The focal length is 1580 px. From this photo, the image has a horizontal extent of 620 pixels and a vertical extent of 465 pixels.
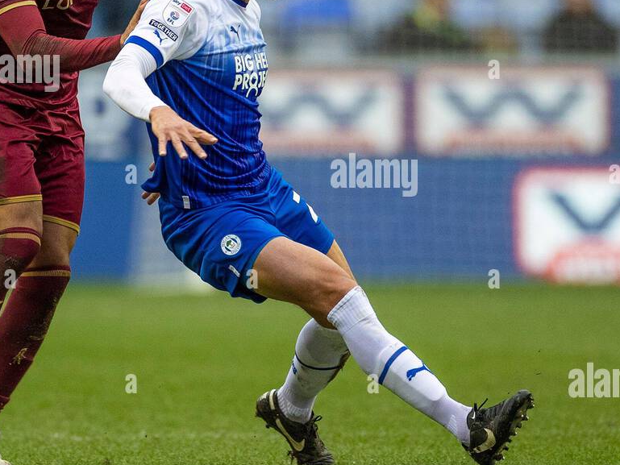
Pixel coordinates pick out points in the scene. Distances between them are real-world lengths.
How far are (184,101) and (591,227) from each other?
893 cm

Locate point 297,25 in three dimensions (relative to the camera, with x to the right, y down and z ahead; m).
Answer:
(-0.13, -2.06, 15.70)

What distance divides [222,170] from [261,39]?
0.52 metres

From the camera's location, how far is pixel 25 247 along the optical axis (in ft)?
18.5

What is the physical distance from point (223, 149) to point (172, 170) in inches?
8.1

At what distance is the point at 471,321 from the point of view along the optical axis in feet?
36.7

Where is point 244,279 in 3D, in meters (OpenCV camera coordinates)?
(-0.22, 0.16, 5.34)

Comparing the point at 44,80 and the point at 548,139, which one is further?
the point at 548,139

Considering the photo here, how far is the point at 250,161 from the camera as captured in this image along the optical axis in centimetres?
562

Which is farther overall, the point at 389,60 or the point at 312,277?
the point at 389,60

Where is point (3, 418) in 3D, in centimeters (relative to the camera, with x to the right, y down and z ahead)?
(-138, 84, 717)

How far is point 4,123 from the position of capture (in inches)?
225

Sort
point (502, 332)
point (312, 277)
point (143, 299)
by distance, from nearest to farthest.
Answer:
point (312, 277) < point (502, 332) < point (143, 299)

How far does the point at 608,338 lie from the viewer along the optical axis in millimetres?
9933

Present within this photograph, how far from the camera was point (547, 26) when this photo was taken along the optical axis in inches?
597

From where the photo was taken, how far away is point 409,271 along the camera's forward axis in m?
14.5

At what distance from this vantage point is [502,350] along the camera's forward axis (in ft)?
31.0

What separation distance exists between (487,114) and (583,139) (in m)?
0.90

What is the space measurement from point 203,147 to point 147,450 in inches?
50.6

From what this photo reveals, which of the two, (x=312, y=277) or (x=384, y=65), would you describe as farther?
(x=384, y=65)

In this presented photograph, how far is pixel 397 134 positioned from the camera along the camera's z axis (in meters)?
14.2

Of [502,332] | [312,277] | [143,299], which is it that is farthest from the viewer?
[143,299]

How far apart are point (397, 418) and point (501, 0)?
9.71 metres
